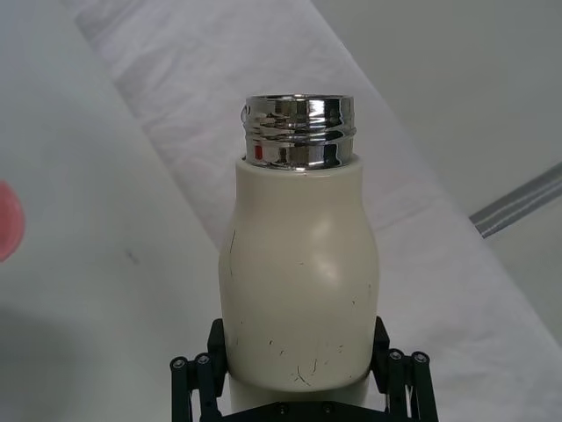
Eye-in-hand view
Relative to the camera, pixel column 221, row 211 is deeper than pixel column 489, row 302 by 10cm.
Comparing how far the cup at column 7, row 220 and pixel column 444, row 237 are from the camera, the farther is pixel column 444, row 237.
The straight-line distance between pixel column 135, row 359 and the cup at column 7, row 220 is 16cm.
